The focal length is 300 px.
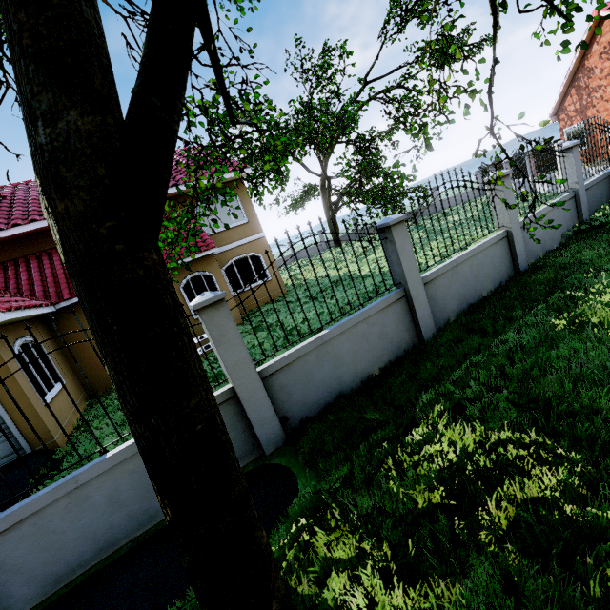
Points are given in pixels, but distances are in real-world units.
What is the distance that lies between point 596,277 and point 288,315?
8200 mm

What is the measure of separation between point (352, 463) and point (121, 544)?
3104 mm

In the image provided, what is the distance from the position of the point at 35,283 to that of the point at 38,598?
32.1ft

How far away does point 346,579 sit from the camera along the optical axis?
256cm

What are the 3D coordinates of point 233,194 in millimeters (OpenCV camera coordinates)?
(-1299, -1987, 5504)

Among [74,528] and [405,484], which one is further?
[74,528]

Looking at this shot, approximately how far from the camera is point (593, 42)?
14.0 meters

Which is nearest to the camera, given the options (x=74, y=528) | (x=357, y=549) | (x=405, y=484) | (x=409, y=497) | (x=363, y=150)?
(x=357, y=549)

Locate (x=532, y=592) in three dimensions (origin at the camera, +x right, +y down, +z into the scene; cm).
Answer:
(163, 206, 219)

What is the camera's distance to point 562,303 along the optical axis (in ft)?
17.8

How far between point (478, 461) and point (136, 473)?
4.06 meters

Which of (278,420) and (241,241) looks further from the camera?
(241,241)

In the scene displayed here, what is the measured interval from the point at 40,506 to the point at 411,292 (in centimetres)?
617

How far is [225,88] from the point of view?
3.45 meters

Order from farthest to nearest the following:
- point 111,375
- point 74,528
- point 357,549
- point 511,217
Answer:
point 511,217, point 74,528, point 357,549, point 111,375

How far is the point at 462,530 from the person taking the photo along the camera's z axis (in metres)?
2.61

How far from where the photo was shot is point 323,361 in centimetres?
518

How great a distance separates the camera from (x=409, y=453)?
11.5 feet

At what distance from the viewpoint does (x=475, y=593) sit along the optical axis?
2.16 metres

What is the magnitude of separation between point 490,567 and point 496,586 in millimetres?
136

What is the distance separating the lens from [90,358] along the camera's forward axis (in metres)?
10.4

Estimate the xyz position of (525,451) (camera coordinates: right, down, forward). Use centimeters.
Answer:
(217, 144, 300)

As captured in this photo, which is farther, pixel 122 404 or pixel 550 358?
pixel 550 358
